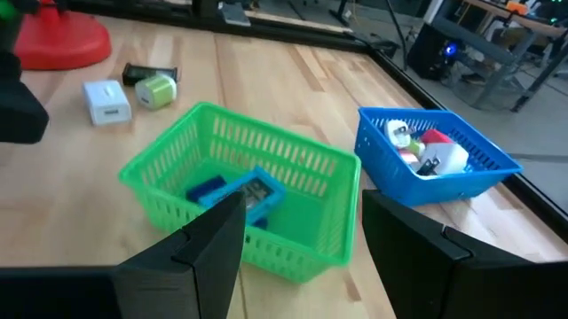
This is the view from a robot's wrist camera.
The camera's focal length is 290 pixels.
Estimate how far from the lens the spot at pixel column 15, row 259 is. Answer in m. 0.185m
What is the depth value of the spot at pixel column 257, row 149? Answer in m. 0.269m
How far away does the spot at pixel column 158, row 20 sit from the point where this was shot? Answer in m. 0.523m
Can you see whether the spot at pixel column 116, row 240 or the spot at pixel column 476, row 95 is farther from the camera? The spot at pixel column 476, row 95
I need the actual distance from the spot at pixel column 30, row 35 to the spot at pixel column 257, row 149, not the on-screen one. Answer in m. 0.321m
